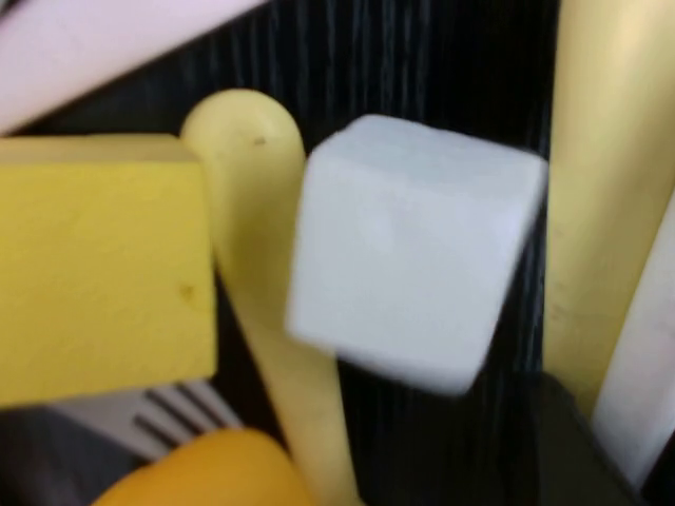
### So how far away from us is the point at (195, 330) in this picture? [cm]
9.9 cm.

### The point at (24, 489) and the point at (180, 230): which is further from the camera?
The point at (24, 489).

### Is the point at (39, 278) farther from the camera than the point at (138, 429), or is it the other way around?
The point at (138, 429).

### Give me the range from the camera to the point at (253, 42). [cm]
11.5 cm.

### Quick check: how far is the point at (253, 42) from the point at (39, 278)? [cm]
5.6 cm.

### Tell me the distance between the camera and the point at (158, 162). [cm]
9.2 cm.

